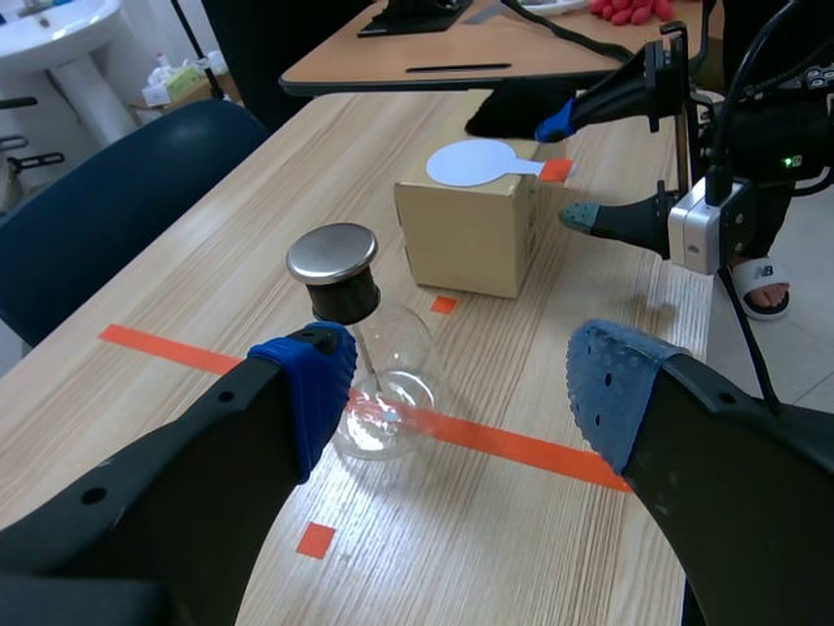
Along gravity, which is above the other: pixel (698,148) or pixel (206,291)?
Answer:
It's pixel (698,148).
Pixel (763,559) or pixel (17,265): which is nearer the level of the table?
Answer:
It's pixel (17,265).
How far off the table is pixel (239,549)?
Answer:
It's 22.4 cm up.
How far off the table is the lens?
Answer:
The camera is at 31.3 cm.
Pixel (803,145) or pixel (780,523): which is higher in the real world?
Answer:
Pixel (780,523) is higher.
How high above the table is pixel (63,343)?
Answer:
It's 0.0 cm up.
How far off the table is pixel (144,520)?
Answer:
It's 25.2 cm up.
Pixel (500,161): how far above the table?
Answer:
It's 10.6 cm up.
